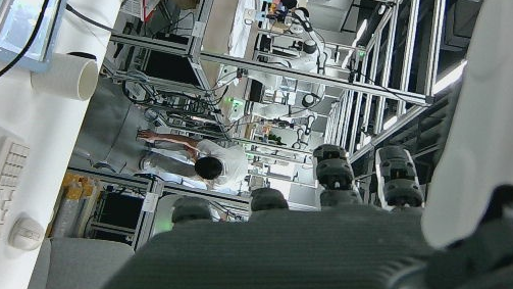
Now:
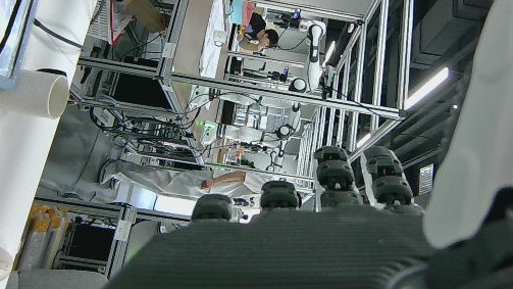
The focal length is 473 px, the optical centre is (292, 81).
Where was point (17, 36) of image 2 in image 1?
[50, 22]
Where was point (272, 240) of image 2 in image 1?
on the gripper
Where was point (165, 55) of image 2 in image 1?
[195, 34]
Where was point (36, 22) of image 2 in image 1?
[68, 7]
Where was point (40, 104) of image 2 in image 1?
[70, 87]
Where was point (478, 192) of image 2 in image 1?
on the gripper
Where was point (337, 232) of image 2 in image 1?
on the gripper
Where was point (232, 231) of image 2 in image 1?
on the gripper
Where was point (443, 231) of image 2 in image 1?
on the gripper
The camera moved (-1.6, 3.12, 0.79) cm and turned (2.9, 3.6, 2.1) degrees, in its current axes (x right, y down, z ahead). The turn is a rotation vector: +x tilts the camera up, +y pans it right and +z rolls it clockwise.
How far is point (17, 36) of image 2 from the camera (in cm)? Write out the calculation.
Same point in image 1: (50, 22)
Lens distortion: small
Without the rotation = (50, 22) rotated by (-2.9, -3.6, -2.1) degrees = (11, 54)
Shift in y = 54 - 36 = 18 px
Pixels from centre = 54 - 81 = -27 px
Depth = (focal length * move down - pixels from centre * move ahead) / shift = (473 * 3.12 - (-27) * 0.79) / 18 = (1475.76 - (-21.33)) / 18 = 1497.09 / 18 = 83.2 cm
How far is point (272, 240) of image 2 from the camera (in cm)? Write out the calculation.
Same point in image 1: it moves with the camera, so can't triangulate
Depth by eye ≈ 8.8 cm
